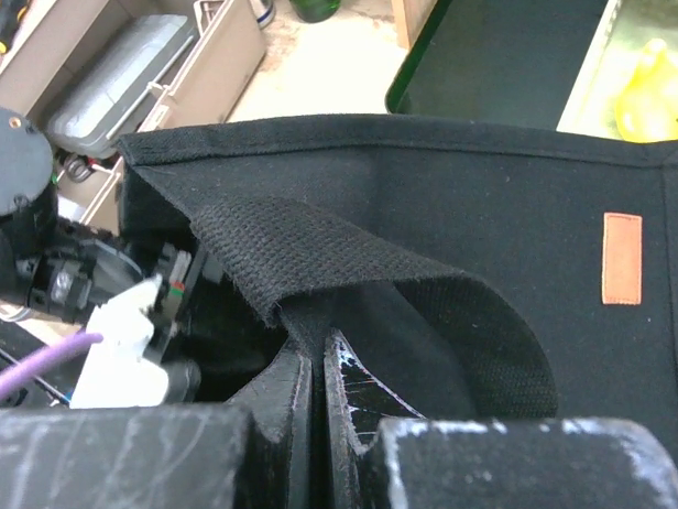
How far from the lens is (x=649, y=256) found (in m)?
0.332

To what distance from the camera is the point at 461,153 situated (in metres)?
0.279

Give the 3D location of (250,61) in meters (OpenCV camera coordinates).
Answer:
(-0.107, -0.232, 0.571)

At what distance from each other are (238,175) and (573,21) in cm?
49.6

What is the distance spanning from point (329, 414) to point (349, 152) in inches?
6.04

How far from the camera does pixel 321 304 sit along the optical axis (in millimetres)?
125

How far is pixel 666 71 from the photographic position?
0.402m

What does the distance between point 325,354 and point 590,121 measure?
441mm

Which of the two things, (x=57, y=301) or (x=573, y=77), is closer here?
(x=57, y=301)

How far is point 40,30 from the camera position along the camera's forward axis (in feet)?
1.537

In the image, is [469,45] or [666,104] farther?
[469,45]

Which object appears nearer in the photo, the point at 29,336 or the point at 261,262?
the point at 261,262

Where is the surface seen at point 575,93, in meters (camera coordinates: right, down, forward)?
(0.194, -0.133, 0.398)

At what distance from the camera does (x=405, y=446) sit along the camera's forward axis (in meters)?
0.032

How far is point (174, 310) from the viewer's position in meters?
0.244

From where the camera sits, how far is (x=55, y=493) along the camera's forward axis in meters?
0.029

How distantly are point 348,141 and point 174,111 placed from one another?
324mm
